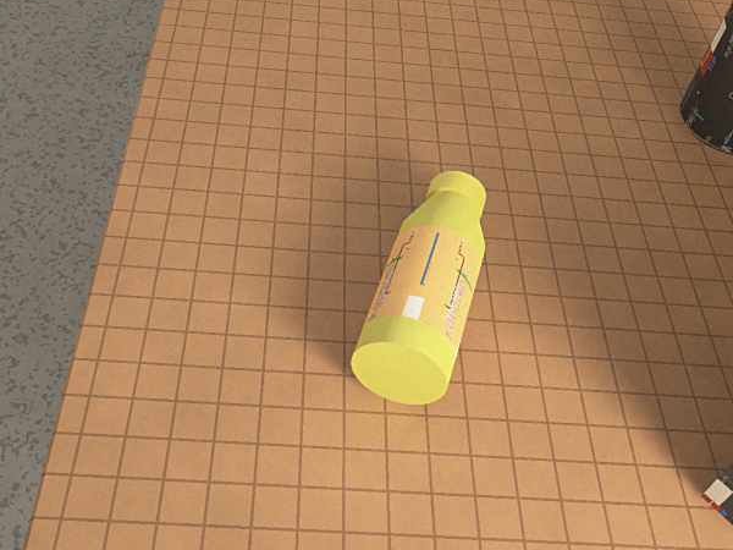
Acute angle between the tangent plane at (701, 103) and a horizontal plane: 90°
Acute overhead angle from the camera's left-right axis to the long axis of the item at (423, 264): 74°
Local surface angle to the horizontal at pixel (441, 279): 15°
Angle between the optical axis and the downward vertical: 40°
